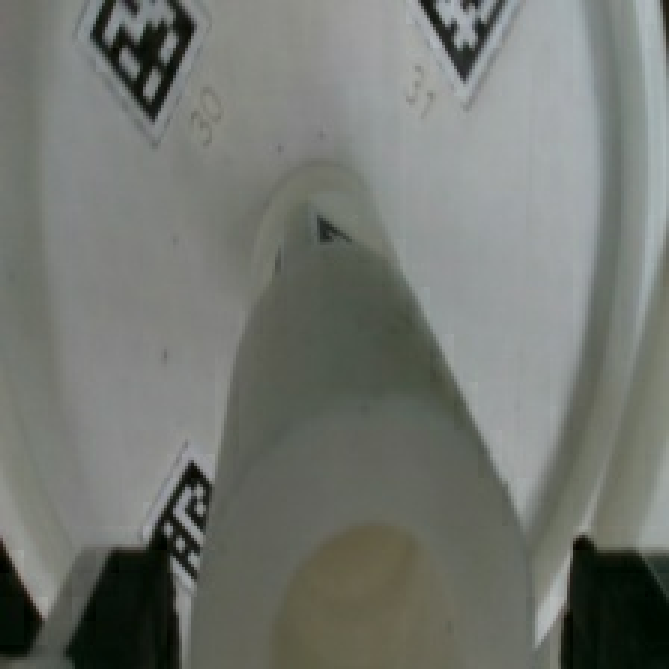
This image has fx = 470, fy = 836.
### Which has the larger depth value, point <545, 446> or point <386, 177>?
That would be point <545, 446>.

### What's the camera depth reading for point <120, 533>, in inches?
Around 6.1 inches.

### Estimate how far from the lens point <583, 297> is. I need it in inches.
Depth: 6.1 inches.

### Any idea how far point <500, 73> is from point <120, 533>, in inches?
My estimate is 5.7 inches.

### Point <545, 446> from point <398, 404>, distance, in inches?
Around 5.2 inches.

### camera distance: point <610, 431> less than point <398, 404>? True or false?
false

